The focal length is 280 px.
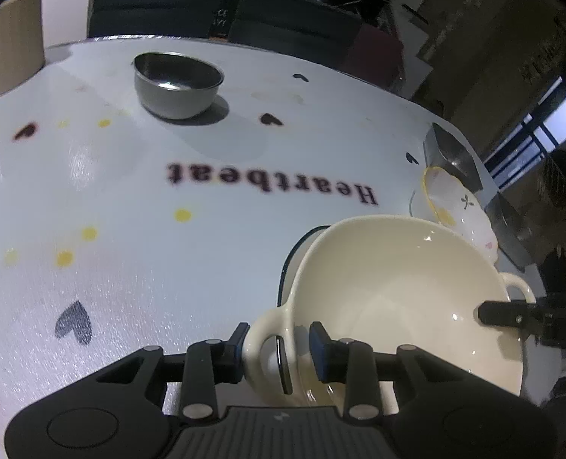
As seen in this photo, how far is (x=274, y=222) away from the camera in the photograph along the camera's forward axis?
0.23 metres

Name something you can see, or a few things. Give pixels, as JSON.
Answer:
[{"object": "black-rimmed plate", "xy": [294, 253]}]

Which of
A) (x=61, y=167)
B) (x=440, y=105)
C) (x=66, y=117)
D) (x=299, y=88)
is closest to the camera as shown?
(x=61, y=167)

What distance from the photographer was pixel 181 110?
0.802 feet

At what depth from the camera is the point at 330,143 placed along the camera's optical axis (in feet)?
1.10

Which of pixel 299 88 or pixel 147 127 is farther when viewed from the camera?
pixel 299 88

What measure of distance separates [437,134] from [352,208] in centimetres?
31.2

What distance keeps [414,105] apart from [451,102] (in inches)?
99.94

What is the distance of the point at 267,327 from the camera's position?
0.13 m

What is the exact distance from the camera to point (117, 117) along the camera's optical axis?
23.9 cm

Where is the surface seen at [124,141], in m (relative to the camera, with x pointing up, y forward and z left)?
(0.087, 0.226, 0.146)

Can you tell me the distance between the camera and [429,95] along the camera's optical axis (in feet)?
7.72

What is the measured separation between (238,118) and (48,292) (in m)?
0.25

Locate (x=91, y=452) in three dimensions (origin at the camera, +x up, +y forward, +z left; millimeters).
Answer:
(-42, 32, 38)

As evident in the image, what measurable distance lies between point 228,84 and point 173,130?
13.0cm

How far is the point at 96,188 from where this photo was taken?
191 mm

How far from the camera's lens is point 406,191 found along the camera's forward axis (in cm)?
34.6

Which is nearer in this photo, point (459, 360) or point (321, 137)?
point (459, 360)
